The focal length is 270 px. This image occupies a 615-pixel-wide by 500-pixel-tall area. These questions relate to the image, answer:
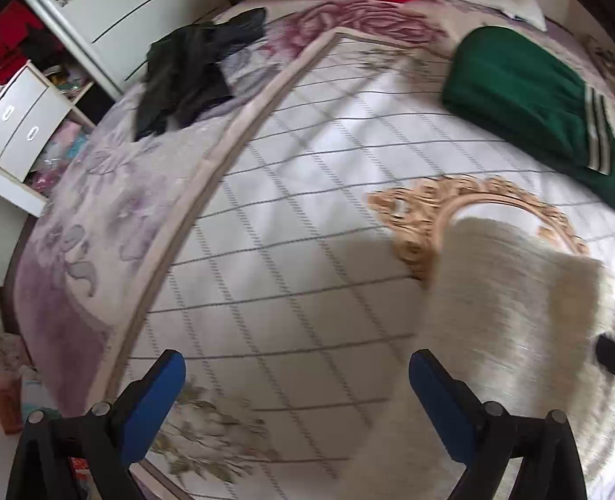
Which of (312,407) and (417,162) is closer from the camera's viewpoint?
(312,407)

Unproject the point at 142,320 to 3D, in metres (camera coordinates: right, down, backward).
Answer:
(-0.203, 0.084, -0.281)

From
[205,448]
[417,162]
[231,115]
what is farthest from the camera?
[231,115]

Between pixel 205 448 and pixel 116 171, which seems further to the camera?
pixel 116 171

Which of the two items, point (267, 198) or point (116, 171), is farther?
point (116, 171)

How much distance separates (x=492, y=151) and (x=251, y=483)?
46.1cm

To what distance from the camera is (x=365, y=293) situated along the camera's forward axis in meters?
0.24

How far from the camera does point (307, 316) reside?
239 millimetres

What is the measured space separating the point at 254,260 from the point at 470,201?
0.785 feet

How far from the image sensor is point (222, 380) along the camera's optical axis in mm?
231

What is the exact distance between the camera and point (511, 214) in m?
0.24

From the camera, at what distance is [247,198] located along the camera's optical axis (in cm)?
30.6

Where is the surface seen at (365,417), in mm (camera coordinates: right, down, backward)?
(51, 140, -193)

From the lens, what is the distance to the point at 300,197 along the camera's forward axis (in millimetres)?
290

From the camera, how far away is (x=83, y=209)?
398 millimetres

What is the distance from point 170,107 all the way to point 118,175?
0.17 meters

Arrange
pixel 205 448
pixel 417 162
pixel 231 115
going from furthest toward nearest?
pixel 231 115 > pixel 417 162 > pixel 205 448

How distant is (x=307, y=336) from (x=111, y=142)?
23.77 inches

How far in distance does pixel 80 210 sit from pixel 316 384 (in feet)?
1.77

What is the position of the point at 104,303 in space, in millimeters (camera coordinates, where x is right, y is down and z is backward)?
(-290, 70, -304)

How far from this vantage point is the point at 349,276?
247 mm

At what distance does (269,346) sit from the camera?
0.770 feet

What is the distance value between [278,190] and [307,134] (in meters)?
0.09
